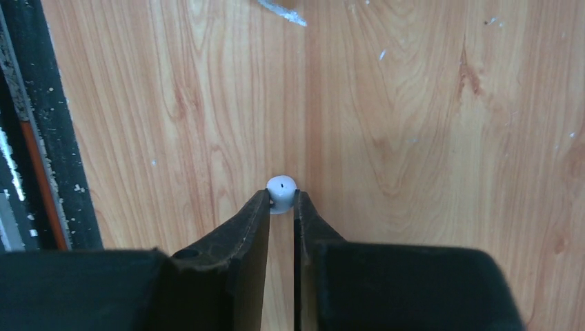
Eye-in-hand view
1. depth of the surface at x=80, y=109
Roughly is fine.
~15 centimetres
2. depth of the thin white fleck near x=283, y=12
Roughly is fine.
~14 centimetres
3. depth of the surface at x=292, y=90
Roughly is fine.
~15 centimetres
